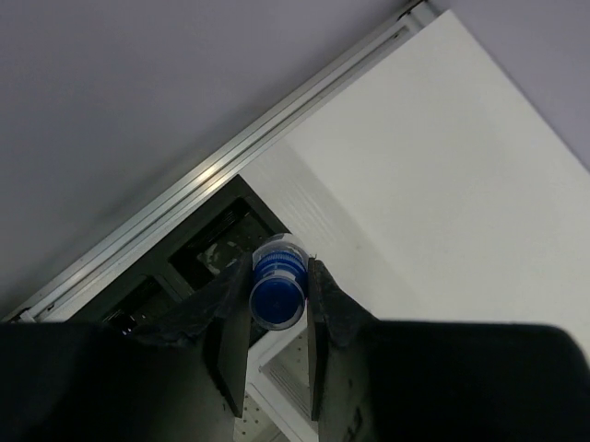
Query: Camera-to-point at (190, 79) range?
Options: 139.6 centimeters | 29.4 centimeters | 64.1 centimeters | 304.1 centimeters
Result: 29.4 centimeters
Query: So how much further back is the point at (94, 90) than the point at (79, 38), then?
Options: 2.6 centimeters | 5.7 centimeters | 3.8 centimeters | 1.7 centimeters
Result: 3.8 centimeters
Query: At what distance from the camera does the point at (197, 107) appear?
Options: 57.2 centimeters | 33.9 centimeters | 96.5 centimeters | 162.9 centimeters
Result: 33.9 centimeters
Query: Give me the range from the camera to the point at (56, 192).
Options: 9.6 centimeters | 16.8 centimeters | 29.3 centimeters
Result: 29.3 centimeters
Query: which one closer to camera, the point at (117, 124) or the point at (532, 55)?
Options: the point at (532, 55) | the point at (117, 124)
Result: the point at (117, 124)
Query: Not the pixel distance, the real one: how far is the point at (94, 90) from the point at (190, 79)?
Options: 14.4 centimeters | 8.5 centimeters | 3.0 centimeters | 5.1 centimeters
Result: 8.5 centimeters
